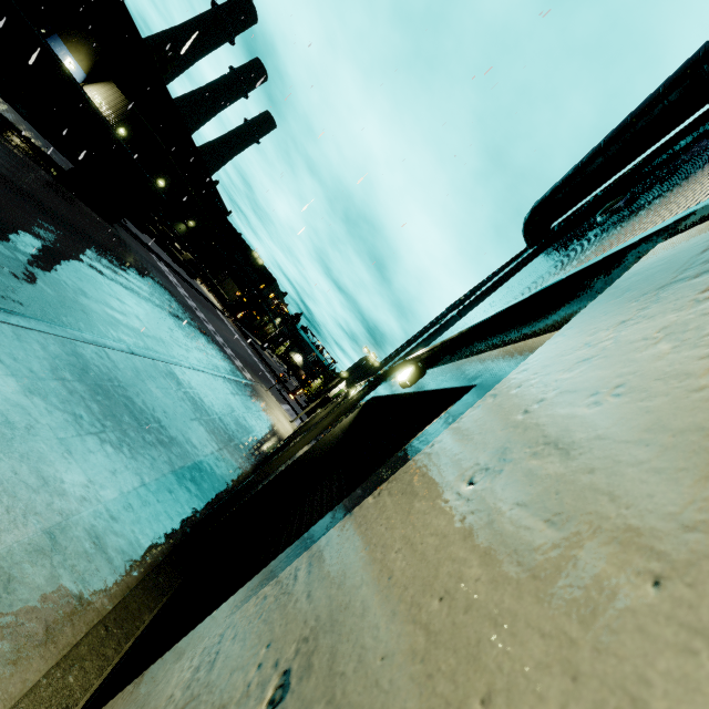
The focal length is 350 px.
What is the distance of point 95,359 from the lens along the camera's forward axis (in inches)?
330

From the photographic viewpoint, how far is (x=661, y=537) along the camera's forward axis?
352mm

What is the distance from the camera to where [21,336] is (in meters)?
6.50

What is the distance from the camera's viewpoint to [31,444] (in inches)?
197

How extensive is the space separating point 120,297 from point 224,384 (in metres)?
6.52

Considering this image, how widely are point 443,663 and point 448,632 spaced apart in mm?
37

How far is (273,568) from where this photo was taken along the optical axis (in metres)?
1.89

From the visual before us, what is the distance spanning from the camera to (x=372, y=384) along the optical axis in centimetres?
823

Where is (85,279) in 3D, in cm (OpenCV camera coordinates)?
(-937, -261, 1237)

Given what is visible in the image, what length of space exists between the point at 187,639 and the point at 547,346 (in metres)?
2.25

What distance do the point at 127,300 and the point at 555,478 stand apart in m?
17.8

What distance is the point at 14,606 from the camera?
11.4ft

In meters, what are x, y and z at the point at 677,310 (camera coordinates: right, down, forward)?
(0.68, -0.09, 0.75)

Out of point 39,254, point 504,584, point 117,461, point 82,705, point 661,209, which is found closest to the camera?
point 504,584

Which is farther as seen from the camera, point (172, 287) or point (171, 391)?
point (172, 287)

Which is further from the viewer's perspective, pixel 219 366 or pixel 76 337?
pixel 219 366

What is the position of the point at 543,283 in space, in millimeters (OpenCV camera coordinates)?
(2225, -842, 4176)

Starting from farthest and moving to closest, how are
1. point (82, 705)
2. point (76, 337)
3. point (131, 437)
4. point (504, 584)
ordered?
point (76, 337) → point (131, 437) → point (82, 705) → point (504, 584)

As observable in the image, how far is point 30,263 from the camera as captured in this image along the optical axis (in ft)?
31.2

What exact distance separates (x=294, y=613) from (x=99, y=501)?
6.17 m

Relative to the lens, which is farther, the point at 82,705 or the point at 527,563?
the point at 82,705

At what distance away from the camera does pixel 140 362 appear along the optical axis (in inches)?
420

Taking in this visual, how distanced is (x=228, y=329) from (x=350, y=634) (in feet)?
160
